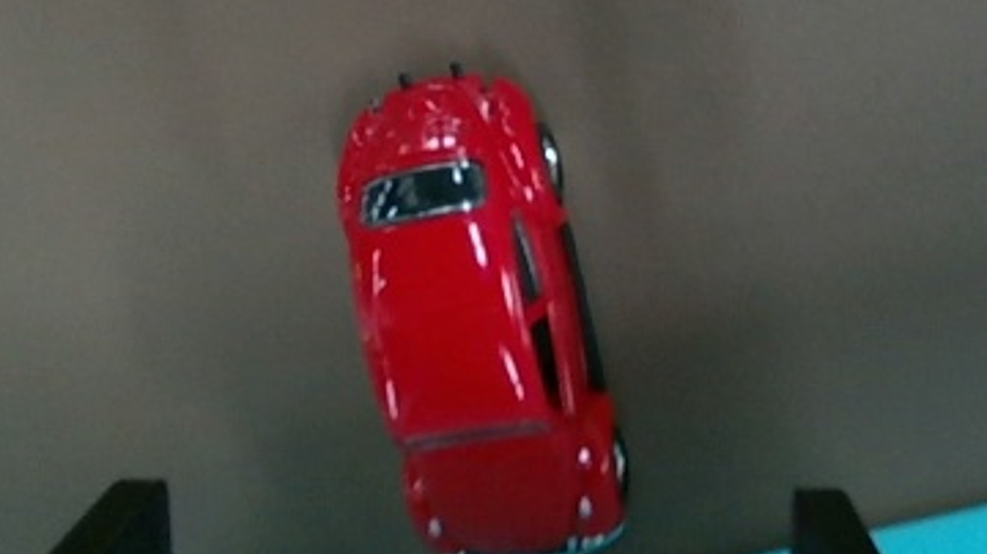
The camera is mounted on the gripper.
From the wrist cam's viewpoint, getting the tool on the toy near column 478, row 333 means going up.
